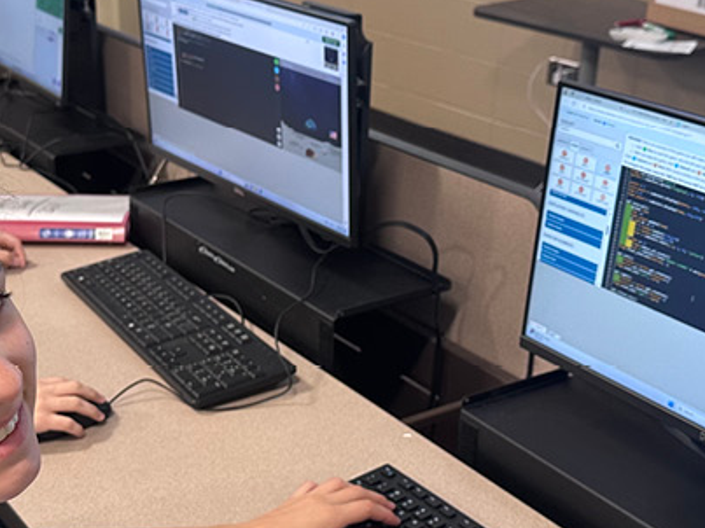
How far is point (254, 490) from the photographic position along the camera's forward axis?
4.41 ft

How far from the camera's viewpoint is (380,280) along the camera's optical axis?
67.5 inches

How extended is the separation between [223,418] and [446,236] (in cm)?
44

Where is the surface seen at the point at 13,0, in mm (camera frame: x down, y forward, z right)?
(-571, 2487, -732)

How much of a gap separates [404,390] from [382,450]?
330 mm

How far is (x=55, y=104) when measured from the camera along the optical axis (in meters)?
2.47

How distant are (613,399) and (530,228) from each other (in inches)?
10.1

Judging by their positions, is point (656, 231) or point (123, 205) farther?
point (123, 205)

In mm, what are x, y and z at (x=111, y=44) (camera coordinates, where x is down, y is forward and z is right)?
(-463, 2444, -508)

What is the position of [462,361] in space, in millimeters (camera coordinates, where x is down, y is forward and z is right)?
(140, 1716, 156)

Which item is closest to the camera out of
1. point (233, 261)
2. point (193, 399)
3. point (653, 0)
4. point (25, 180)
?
point (193, 399)

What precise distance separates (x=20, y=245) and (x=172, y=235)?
0.85ft

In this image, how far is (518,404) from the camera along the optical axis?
4.73 ft

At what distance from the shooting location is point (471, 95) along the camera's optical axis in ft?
12.6

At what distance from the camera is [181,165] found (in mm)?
2051

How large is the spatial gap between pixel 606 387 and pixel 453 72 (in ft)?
8.50

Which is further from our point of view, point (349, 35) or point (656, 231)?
point (349, 35)

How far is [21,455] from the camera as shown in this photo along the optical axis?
88cm

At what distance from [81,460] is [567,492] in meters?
0.56

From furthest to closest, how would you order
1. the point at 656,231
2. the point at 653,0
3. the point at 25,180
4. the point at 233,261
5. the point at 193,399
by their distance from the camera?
the point at 653,0 → the point at 25,180 → the point at 233,261 → the point at 193,399 → the point at 656,231

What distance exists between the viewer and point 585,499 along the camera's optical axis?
129cm

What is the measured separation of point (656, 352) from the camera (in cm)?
130

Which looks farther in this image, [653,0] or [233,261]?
[653,0]
